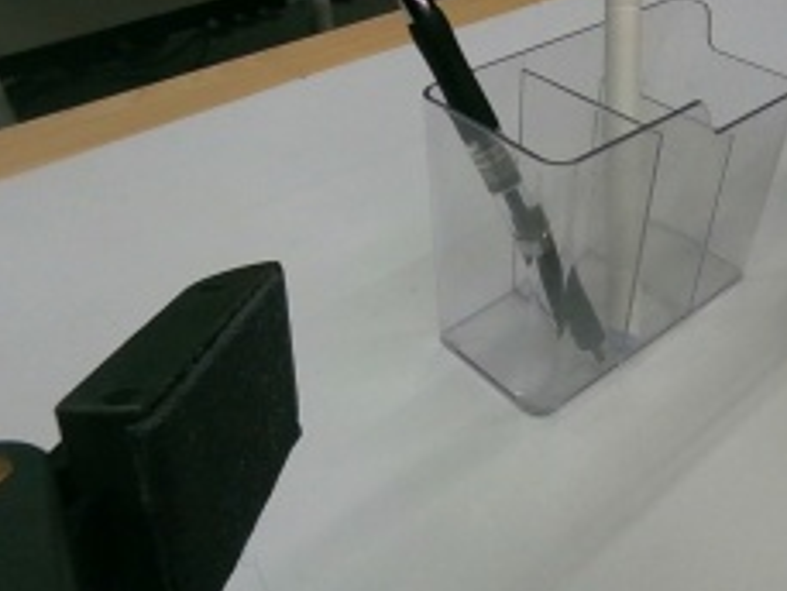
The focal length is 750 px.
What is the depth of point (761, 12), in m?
0.543
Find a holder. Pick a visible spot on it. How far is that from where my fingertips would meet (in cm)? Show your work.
Where the fingertips would meet: at (569, 386), depth ≈ 11.2 cm
Holder: at (585, 252), depth ≈ 22.1 cm
Forward = object depth - fingertip depth = 22.1 - 11.2 = 10.9 cm
Right of the fingertips ≈ 1.5 cm
Down from the fingertips ≈ -3.3 cm
Straight-line distance = √(forward² + right² + down²) = √(10.9² + 1.5² + (-3.3)²) = 11.5 cm
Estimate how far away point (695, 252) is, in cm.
27.2
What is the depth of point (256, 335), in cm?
9.4
